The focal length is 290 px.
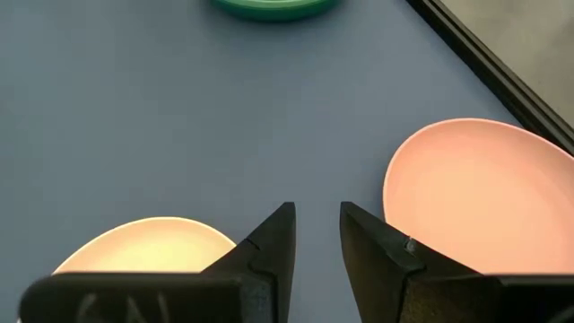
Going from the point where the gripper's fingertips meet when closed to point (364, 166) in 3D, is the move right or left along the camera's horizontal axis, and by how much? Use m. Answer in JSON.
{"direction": "right", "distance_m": 0.065}

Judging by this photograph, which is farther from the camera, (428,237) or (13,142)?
(13,142)

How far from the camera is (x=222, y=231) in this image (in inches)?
10.12

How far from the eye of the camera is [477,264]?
23.8 cm

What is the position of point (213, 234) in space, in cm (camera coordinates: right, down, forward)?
(-6.1, 5.8, 23.6)

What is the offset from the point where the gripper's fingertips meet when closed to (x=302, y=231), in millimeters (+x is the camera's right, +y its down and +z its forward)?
(2, 41, 148)

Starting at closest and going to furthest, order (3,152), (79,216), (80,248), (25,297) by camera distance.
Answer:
(25,297) < (80,248) < (79,216) < (3,152)

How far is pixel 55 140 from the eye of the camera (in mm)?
301

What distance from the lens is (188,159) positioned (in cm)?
29.1

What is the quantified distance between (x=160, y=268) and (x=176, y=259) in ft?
0.047

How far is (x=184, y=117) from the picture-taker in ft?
1.034

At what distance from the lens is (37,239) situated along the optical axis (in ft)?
0.830

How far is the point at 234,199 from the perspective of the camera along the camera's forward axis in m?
0.271

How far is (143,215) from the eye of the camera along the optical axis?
10.36 inches

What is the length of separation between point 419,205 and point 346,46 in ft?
0.719

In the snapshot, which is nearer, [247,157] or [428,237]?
[428,237]

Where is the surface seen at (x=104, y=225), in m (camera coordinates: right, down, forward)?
(-0.165, 0.056, 0.259)

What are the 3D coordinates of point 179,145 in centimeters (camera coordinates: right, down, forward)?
(-11.2, -1.8, 29.9)

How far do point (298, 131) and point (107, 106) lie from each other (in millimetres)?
216

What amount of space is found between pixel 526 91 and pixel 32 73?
0.564 metres

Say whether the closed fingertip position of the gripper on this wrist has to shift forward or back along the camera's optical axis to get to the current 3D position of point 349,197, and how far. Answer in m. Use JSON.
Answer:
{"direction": "forward", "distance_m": 0.162}

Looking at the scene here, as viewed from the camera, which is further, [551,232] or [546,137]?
[546,137]

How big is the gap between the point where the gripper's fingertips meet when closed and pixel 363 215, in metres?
0.022

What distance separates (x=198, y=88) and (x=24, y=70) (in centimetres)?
21.6

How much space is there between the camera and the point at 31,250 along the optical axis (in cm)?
24.8

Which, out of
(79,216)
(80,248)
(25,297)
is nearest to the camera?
(25,297)

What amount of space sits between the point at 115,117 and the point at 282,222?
0.304m
